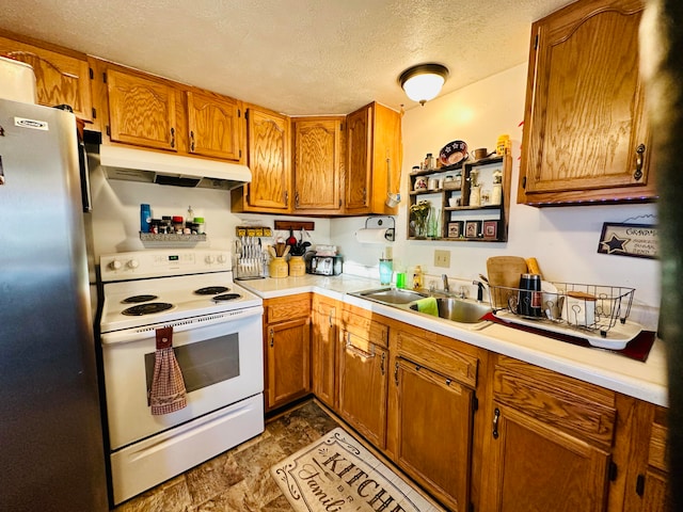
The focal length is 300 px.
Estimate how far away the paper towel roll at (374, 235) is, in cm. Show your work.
Edge pixels: (355, 236), (385, 236)
Real span ≈ 22.4 cm
Span in the image = 385 − 355 = 30 px
Distance = focal length × real span ÷ span in the image = 300 × 22.4 ÷ 30 = 224.0 cm
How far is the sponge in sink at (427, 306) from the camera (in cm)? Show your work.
Edge pixels: (415, 304), (437, 304)
Real span ≈ 12.8 cm
Span in the image = 437 − 415 = 22 px
Distance = focal length × real span ÷ span in the image = 300 × 12.8 ÷ 22 = 174.5 cm
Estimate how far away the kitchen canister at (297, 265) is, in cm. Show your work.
Edge pixels: (297, 256), (297, 276)
Real span ≈ 17.8 cm
Span in the image = 276 − 256 = 20 px
Distance = focal length × real span ÷ span in the image = 300 × 17.8 ÷ 20 = 267.0 cm
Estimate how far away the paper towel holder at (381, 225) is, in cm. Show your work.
Edge pixels: (363, 229), (395, 229)
Real span ≈ 25.2 cm
Span in the image = 395 − 363 = 32 px
Distance = focal length × real span ÷ span in the image = 300 × 25.2 ÷ 32 = 236.2 cm
